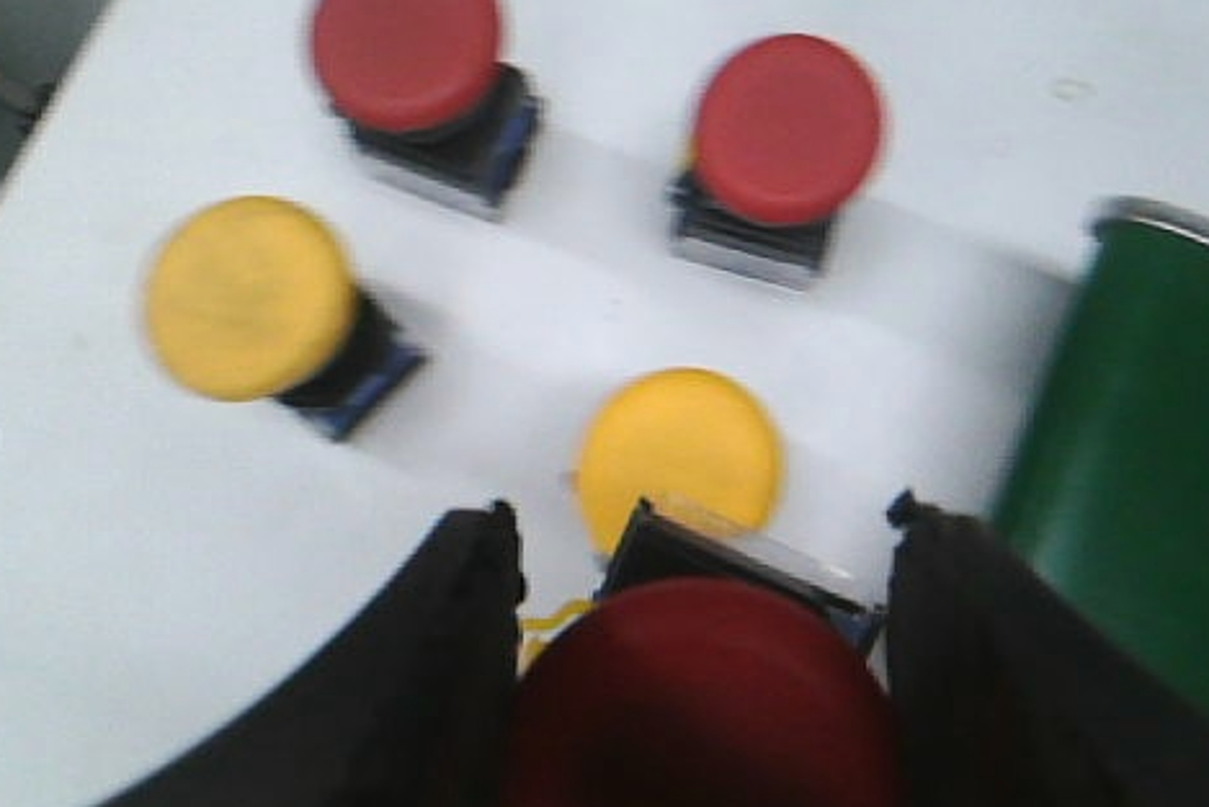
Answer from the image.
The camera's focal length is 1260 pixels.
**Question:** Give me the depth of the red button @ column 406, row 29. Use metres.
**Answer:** Maybe 0.242 metres.

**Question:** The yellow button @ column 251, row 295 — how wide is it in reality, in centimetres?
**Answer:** My estimate is 3.6 centimetres.

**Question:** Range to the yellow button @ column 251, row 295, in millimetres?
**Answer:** Roughly 231 millimetres from the viewpoint.

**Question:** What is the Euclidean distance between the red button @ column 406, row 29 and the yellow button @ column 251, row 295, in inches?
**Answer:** Estimated: 2.3 inches.

